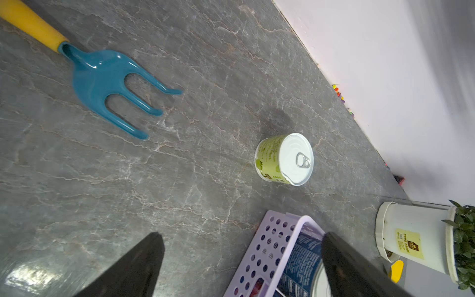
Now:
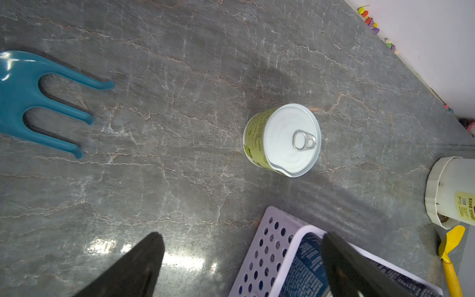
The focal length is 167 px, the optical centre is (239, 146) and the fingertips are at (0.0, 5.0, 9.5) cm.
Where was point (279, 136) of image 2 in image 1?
[288, 153]
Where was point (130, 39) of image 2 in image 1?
[192, 65]
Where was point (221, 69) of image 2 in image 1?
[247, 101]
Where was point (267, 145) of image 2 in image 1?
[281, 157]
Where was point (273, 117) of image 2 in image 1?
[286, 139]
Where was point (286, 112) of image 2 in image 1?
[294, 138]
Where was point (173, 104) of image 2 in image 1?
[211, 117]
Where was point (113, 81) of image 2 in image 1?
[177, 90]
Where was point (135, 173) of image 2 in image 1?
[173, 163]
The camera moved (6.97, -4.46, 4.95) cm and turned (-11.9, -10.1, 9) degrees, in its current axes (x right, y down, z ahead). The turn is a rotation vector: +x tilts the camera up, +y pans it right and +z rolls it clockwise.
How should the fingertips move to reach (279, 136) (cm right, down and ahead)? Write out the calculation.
Match in image 1: (288, 153)
Lens distortion: small
Without the rotation = (288, 153) rotated by (11.9, 10.1, -9) degrees = (321, 106)
Parallax in x = 321 - 279 = 42 px
Pixels from centre = 321 - 239 = 82 px
Depth = (focal length * move right - pixels from centre * move ahead) / parallax = (167 * 6.97 - 82 * 4.95) / 42 = (1163.99 - 405.9) / 42 = 758.09 / 42 = 18.0 cm
Right of the camera = (x - centre x) * depth / focal length = (279 - 239) * 18.0 / 167 = 4.3 cm
Down from the camera = (y - centre y) * depth / focal length = (136 - 146) * 18.0 / 167 = -1.1 cm
Offset = (right, down, depth) - fingertips = (4.3, -1.1, 18.0) - (0.0, 5.0, 9.5) = (4.3, -6.1, 8.5) cm
Between the fingers? no
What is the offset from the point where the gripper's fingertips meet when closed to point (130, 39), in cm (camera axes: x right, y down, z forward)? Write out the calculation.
Match in image 1: (192, 65)
Lens distortion: small
Without the rotation = (192, 65) rotated by (11.9, 10.1, -9) degrees = (203, 29)
Parallax in x = 203 - 130 = 73 px
Pixels from centre = 203 - 239 = -36 px
Depth = (focal length * move right - pixels from centre * move ahead) / parallax = (167 * 6.97 - (-36) * 4.95) / 73 = (1163.99 - (-178.2)) / 73 = 1342.19 / 73 = 18.4 cm
Right of the camera ~ -12.1 cm
Down from the camera ~ -11.0 cm
Offset = (right, down, depth) - fingertips = (-12.1, -11.0, 18.4) - (0.0, 5.0, 9.5) = (-12.1, -16.0, 8.9) cm
Between the fingers? no
